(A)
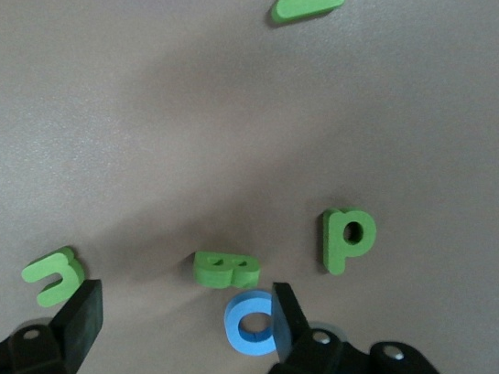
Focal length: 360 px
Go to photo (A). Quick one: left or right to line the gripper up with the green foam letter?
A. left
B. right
B
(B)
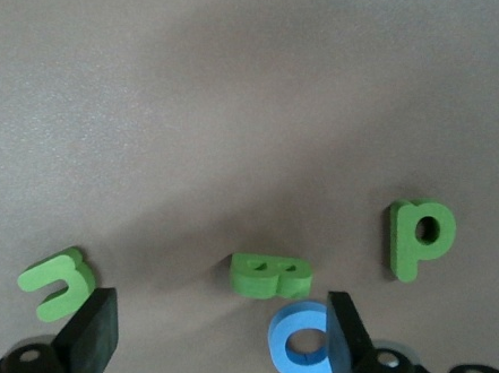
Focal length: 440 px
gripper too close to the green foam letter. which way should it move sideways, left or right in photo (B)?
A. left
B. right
A
